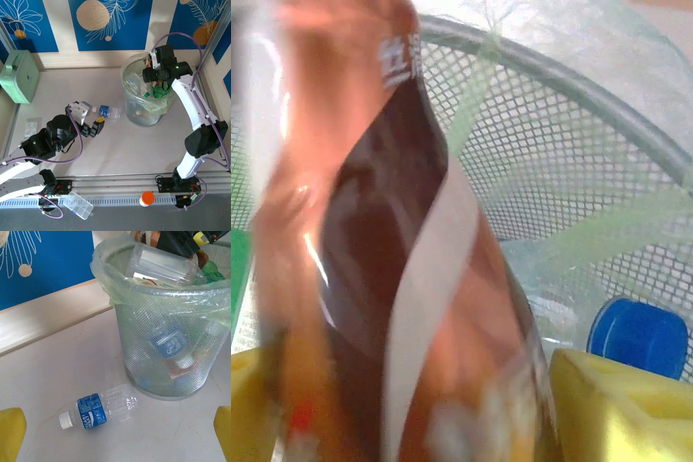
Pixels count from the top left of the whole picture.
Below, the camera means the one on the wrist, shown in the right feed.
| closest to claw, the blue cap at (638, 337) or the brown-labelled bottle at (387, 250) | The brown-labelled bottle |
